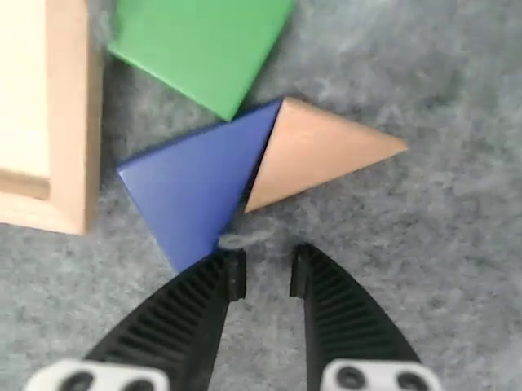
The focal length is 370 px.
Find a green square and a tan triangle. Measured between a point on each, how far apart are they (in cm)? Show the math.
Green square: pixel (204, 45), depth ~ 9.5 cm
Tan triangle: pixel (318, 151), depth ~ 10.8 cm
Gap across the image ~ 4.0 cm
Depth gap = 10.8 - 9.5 = 1.3 cm
Total distance = sqrt(gap across the image**2 + depth gap**2) = sqrt(4.0**2 + 1.3**2) = 4.2 cm
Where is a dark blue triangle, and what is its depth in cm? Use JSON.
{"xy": [204, 183], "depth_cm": 11.2}
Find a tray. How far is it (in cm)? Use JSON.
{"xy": [49, 106], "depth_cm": 9.9}
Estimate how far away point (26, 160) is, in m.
0.110
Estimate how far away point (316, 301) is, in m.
0.100
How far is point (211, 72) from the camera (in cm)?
9.8
